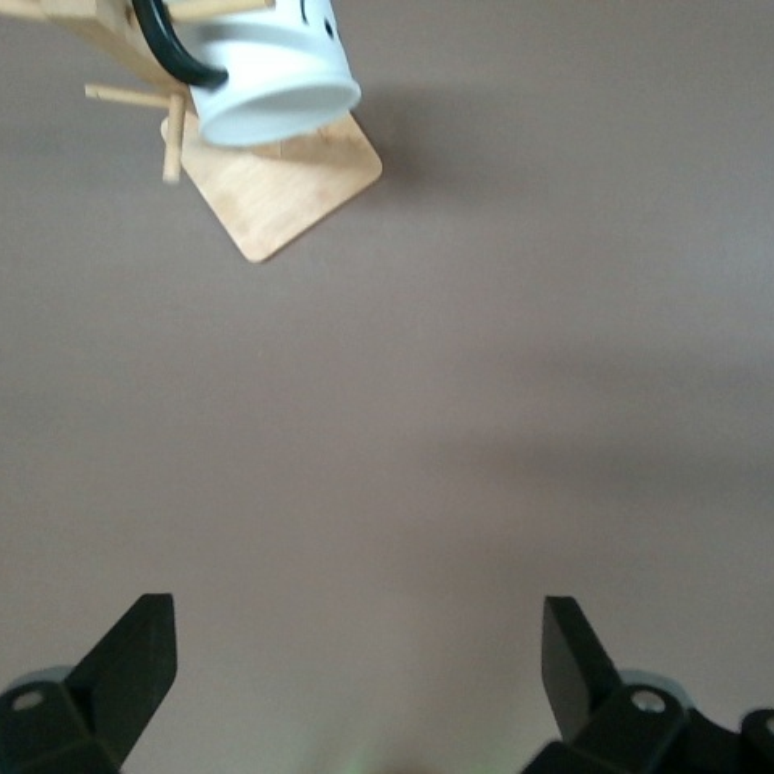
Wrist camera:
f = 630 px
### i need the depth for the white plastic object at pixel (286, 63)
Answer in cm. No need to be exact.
31

